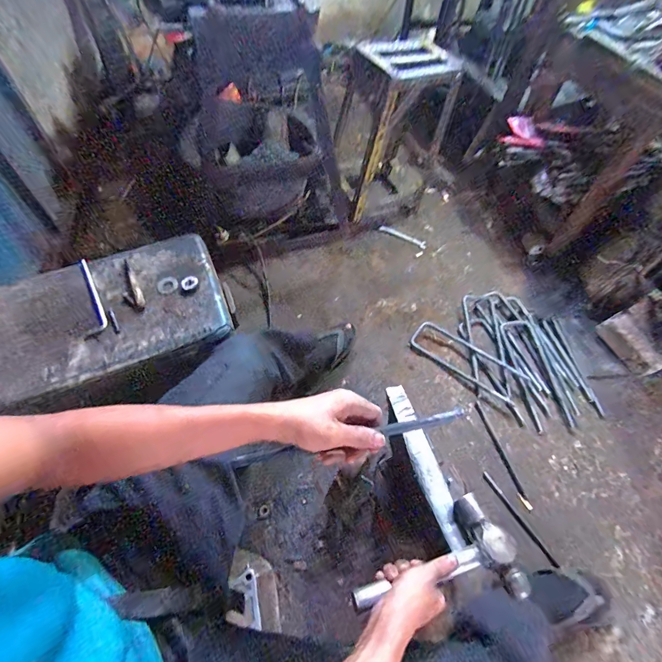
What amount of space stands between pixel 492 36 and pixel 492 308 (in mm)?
1049

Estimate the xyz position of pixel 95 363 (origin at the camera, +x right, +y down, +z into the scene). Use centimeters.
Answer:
(-46.1, 6.4, 70.4)

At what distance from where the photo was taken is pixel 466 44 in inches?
63.77

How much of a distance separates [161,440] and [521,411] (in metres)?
1.010

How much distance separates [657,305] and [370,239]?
0.937m

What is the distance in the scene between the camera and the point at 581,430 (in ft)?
3.407

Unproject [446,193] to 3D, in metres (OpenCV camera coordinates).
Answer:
(0.489, -0.582, 1.524)

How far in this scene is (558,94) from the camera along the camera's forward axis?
1.282m

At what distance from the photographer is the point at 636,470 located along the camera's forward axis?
99.3 centimetres

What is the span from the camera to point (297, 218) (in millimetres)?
1387

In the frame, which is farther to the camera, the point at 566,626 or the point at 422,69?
the point at 422,69

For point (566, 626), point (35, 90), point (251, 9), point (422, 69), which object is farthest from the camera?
point (35, 90)

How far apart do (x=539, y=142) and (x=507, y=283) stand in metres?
0.507

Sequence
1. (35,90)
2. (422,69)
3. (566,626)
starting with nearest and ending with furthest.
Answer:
(566,626) → (422,69) → (35,90)

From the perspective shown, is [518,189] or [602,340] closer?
[602,340]

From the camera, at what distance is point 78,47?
55.04 inches

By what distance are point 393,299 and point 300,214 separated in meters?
0.490

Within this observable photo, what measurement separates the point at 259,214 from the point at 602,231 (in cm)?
119.4

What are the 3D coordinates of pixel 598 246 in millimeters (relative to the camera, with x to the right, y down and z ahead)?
(892, -280, 1200)

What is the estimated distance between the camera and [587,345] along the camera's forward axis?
1174mm

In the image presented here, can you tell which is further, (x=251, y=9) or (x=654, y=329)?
(x=654, y=329)

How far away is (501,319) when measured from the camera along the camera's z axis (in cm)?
121.1

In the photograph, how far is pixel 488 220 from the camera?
1441 mm
